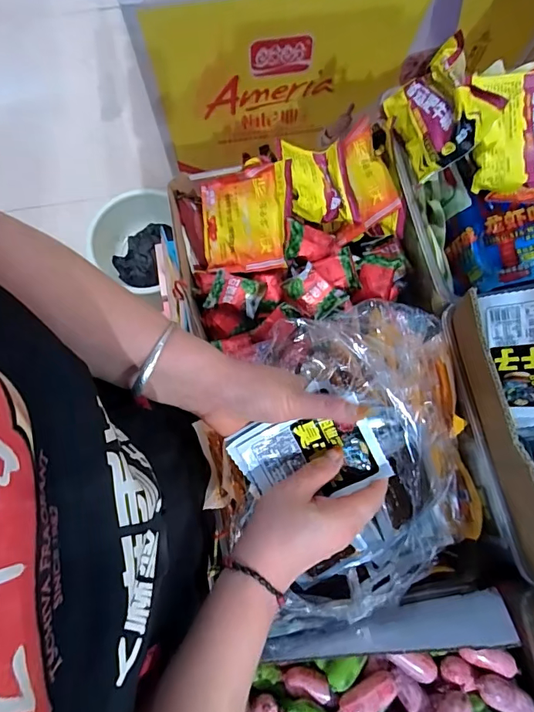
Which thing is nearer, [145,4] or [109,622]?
[109,622]

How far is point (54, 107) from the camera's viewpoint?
5.385ft

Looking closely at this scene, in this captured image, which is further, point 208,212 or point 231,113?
point 231,113

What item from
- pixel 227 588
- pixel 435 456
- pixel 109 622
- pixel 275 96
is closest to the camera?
pixel 109 622

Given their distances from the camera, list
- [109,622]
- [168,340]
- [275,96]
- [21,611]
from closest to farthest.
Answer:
[21,611] → [109,622] → [168,340] → [275,96]

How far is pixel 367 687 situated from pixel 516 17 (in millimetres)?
1192

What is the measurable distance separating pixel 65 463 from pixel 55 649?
7.8cm

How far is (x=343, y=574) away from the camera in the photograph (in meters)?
0.499

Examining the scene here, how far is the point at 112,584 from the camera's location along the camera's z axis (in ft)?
0.678

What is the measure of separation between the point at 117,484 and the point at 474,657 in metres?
0.435

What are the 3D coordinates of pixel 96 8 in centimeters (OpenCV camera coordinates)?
(-60.4, -123.1, 156.6)

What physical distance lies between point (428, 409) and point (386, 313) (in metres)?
0.115

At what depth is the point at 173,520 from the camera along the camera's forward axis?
0.344m

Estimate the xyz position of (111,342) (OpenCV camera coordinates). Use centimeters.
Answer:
(-11.8, -1.0, 33.5)

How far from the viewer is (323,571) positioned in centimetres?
48.4

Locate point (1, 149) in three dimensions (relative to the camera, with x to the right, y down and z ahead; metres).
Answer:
(-1.049, -0.814, 1.740)

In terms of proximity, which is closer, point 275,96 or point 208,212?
point 208,212

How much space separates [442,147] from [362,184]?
117 millimetres

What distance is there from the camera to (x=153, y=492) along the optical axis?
0.247m

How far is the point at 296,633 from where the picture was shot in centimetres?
47.5

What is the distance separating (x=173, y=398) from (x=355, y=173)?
397mm

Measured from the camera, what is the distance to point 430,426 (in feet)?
1.568

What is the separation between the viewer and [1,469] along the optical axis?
170 mm
